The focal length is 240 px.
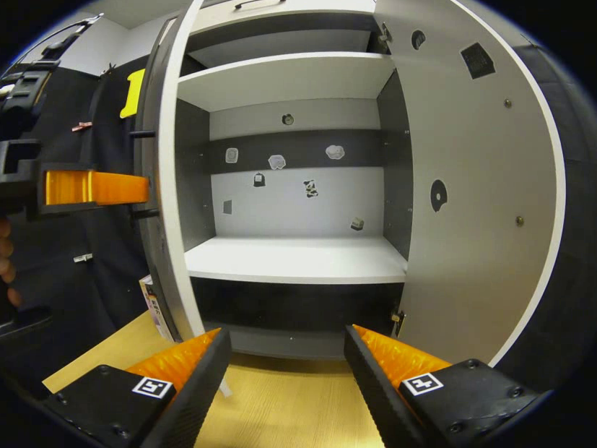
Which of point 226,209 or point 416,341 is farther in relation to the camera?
point 226,209

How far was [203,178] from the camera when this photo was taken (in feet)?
2.008

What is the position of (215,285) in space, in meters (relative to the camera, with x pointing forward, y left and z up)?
(0.631, 0.245, -0.208)

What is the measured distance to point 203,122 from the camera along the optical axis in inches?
23.08

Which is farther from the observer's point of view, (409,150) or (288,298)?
(288,298)

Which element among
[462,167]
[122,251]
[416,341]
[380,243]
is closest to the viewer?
[462,167]

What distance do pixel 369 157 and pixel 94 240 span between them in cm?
115.6

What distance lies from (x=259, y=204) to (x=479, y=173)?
0.559 meters

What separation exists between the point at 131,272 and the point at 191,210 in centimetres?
61.4

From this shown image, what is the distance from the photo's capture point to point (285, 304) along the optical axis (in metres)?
0.583

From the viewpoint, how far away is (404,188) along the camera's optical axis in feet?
1.371

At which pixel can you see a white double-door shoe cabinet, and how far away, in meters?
[291,208], 0.639 meters

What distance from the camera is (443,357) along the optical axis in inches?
7.34

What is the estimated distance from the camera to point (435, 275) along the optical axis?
0.811 ft

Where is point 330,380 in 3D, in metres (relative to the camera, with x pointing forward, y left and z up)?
(0.426, -0.084, -0.418)

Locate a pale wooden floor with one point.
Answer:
(284,410)

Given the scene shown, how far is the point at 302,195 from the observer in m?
0.628

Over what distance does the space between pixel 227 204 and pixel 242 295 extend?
1.013ft

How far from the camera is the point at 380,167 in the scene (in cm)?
59.0
